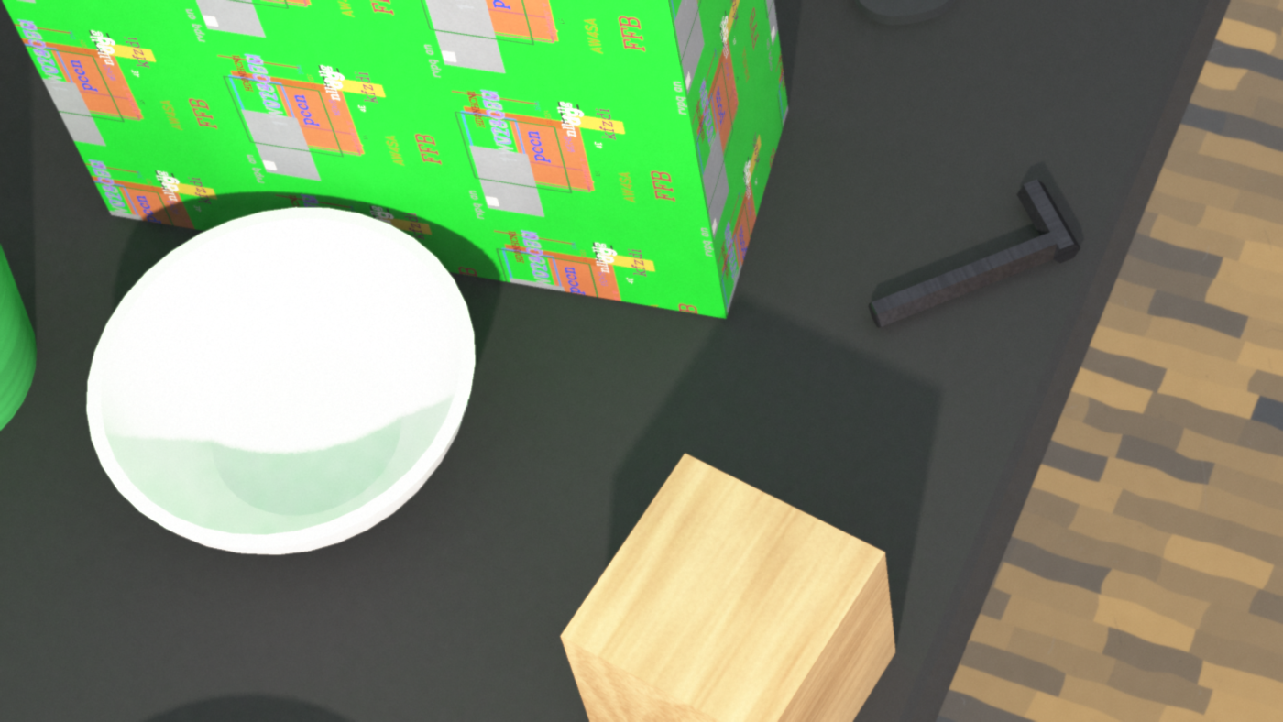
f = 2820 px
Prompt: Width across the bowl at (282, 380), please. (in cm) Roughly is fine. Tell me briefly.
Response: About 8 cm across.

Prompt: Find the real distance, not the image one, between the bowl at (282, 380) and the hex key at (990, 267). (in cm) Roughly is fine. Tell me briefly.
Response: It comes to 16 cm.

